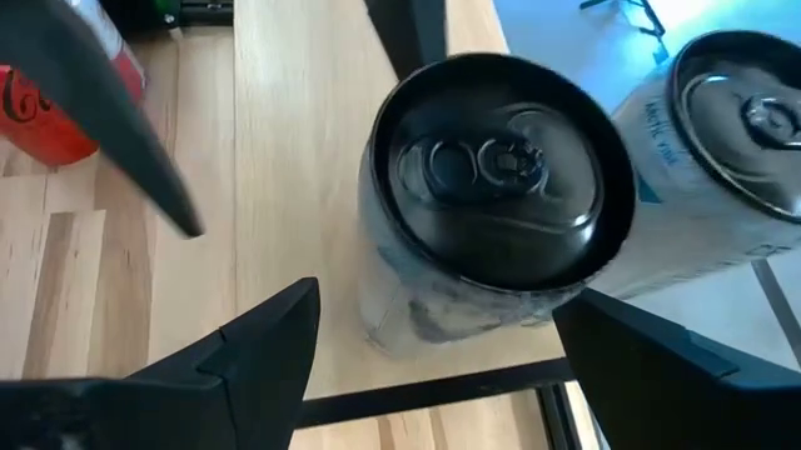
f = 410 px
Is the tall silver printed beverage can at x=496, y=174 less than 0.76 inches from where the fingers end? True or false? False.
